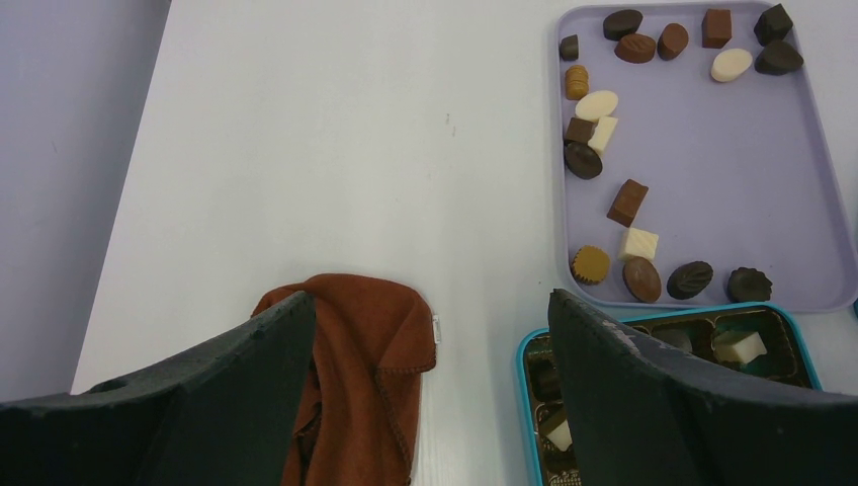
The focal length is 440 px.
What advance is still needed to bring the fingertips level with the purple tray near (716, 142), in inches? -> Roughly 9.1in.
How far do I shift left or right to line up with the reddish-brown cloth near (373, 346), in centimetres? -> About 4.7cm to the left.
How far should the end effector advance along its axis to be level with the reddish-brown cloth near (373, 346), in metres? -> Around 0.080m to go.
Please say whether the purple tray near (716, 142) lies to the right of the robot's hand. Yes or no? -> yes
